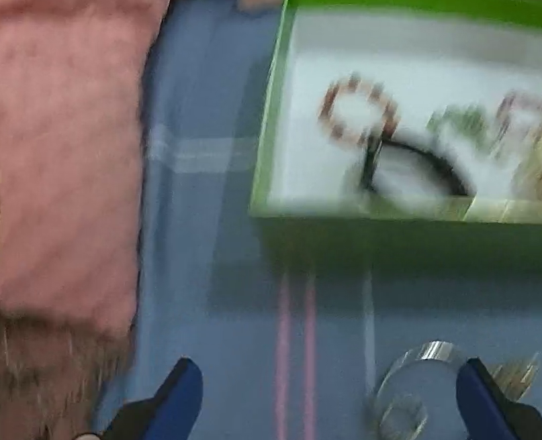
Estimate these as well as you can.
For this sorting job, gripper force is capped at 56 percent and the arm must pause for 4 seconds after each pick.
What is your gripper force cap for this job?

56 percent

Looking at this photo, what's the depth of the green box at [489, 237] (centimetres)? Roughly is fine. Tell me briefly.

That's 17 centimetres.

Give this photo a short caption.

Bracelets in a green-sided box

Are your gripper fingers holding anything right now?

No, nothing appears to be held between the two dark fingers at the bottom of the view.

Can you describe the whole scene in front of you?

An open box with green sides and a white inside sits on blue fabric with pink and pale stripes, and it holds a beaded bracelet, a dark curved band and other blurry items. A pink textured cloth with a brown fringe lies on the left. Near the bottom right, shiny silvery ring-shaped items and a gold-coloured item lie on the fabric by the gripper.

